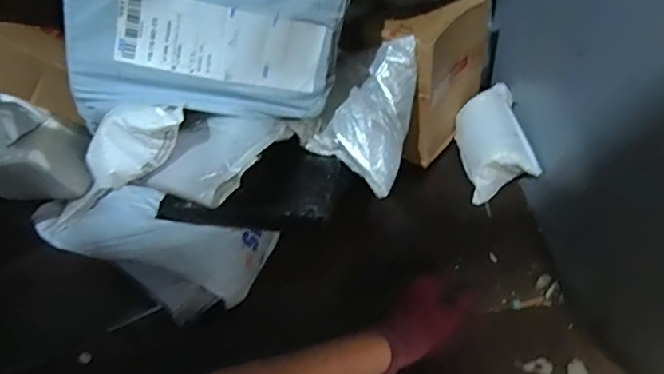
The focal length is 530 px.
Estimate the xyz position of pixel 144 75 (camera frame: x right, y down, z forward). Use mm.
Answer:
(-196, -116, 554)

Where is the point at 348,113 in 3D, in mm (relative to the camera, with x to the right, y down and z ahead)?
(20, -88, 641)

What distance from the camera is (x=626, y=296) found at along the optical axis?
611mm

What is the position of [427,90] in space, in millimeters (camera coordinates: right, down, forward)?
(123, -124, 687)

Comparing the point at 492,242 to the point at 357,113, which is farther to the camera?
the point at 492,242

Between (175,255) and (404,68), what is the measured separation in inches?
14.15

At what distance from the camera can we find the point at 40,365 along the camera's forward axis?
2.086ft

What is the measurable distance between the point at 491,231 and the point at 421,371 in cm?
24.9

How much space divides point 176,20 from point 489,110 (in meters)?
0.447

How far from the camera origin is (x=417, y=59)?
647 mm

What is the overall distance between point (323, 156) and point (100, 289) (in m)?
0.340

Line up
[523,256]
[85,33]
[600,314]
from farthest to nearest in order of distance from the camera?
[523,256] > [600,314] > [85,33]

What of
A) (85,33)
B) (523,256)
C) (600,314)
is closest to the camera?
(85,33)

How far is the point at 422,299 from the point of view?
1.771ft

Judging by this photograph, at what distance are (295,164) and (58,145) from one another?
32.3cm

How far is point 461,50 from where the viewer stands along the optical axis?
0.714 m

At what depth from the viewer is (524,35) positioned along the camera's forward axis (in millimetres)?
739

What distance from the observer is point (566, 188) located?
728 millimetres

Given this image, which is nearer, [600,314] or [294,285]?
[600,314]

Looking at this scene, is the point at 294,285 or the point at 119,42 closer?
the point at 119,42

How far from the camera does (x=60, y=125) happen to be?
67.5 centimetres

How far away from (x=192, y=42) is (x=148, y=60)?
49mm

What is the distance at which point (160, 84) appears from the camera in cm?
55.7
